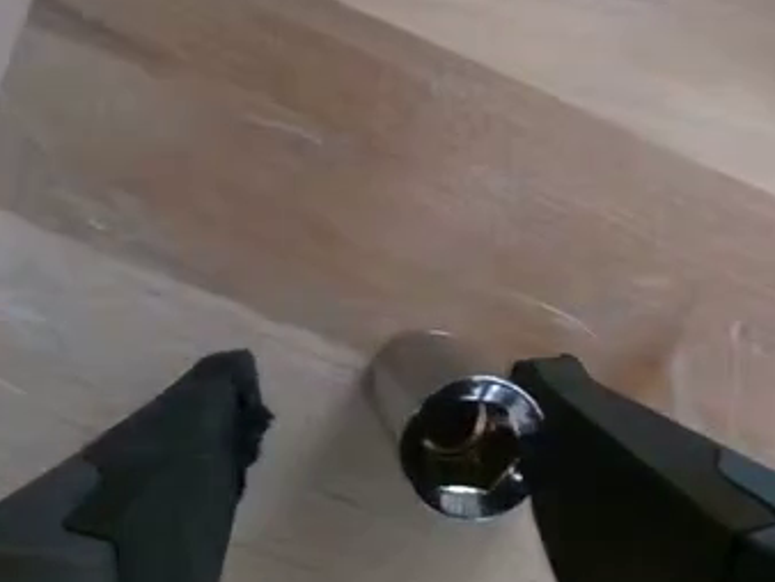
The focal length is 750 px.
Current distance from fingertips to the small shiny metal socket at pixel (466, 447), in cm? About 2.6 cm straight-line.
